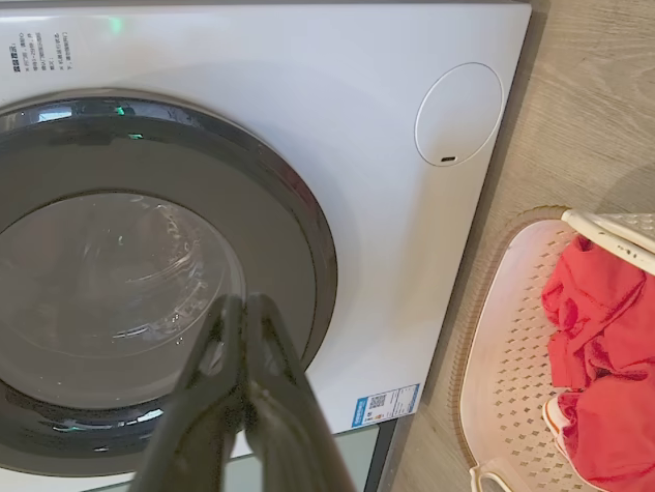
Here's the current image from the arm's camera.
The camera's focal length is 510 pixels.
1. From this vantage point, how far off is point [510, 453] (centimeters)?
54.0 cm
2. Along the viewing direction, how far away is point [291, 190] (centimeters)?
49.3 cm
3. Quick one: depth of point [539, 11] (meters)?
0.578 m
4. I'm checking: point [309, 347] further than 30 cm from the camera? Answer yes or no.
yes
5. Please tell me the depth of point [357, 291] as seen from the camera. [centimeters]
65.3 cm
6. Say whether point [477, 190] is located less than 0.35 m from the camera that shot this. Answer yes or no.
no
